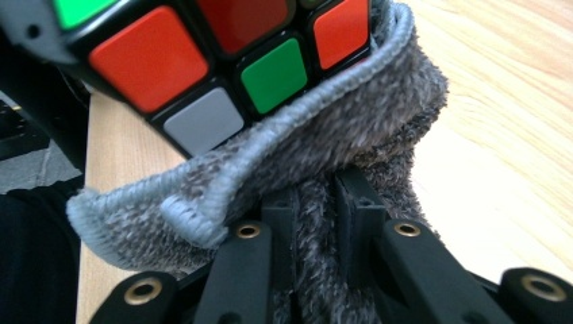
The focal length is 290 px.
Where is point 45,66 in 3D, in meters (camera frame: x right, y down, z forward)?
(-0.275, -0.108, 0.333)

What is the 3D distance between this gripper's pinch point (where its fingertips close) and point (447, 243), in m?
0.10

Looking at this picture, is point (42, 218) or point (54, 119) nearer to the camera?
point (42, 218)

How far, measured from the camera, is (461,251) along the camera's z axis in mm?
153

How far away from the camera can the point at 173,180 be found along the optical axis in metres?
0.07

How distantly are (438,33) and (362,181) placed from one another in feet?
0.84

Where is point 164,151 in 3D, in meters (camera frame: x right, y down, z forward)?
(-0.090, -0.007, 0.216)

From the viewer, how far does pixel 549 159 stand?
0.18 metres

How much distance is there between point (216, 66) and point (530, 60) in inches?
10.79

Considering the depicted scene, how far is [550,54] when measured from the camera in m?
0.24

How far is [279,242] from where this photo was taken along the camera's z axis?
71 mm

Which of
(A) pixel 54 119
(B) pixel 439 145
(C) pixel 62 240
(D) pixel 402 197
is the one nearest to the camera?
(D) pixel 402 197

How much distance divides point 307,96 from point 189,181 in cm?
3.5

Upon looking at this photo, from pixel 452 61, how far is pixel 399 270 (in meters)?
0.24

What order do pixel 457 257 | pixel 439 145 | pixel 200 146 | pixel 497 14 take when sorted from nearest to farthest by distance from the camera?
pixel 200 146 < pixel 457 257 < pixel 439 145 < pixel 497 14

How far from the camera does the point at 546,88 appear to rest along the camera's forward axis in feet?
0.71

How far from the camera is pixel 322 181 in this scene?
8.4 cm

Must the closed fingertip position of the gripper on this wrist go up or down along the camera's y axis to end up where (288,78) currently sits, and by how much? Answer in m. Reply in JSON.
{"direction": "up", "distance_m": 0.029}

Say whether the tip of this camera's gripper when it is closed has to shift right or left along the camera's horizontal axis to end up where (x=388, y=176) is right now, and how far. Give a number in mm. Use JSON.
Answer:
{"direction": "right", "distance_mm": 24}

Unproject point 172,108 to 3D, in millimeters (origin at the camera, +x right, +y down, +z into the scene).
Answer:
(-30, -14, 77)

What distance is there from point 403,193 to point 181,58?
0.08 metres

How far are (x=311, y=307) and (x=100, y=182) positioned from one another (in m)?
0.19

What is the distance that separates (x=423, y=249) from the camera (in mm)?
61

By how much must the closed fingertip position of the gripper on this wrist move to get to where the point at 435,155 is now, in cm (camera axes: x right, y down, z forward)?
(8.8, -1.0, 7.7)

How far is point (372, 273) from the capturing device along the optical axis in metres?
0.07

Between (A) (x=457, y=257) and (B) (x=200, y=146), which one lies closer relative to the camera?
(B) (x=200, y=146)

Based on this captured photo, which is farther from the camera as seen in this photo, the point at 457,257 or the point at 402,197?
the point at 457,257
